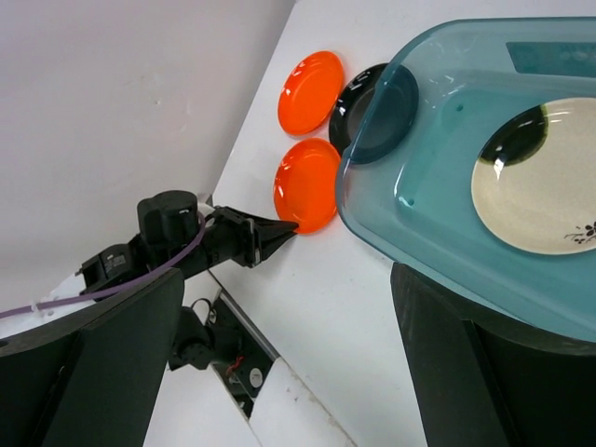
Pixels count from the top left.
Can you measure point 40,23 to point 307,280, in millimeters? 585 mm.
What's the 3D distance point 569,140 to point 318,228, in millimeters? 324 mm.
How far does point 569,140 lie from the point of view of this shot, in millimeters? 346 mm.
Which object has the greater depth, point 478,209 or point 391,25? Point 391,25.
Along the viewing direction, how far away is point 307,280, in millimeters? 561 mm.
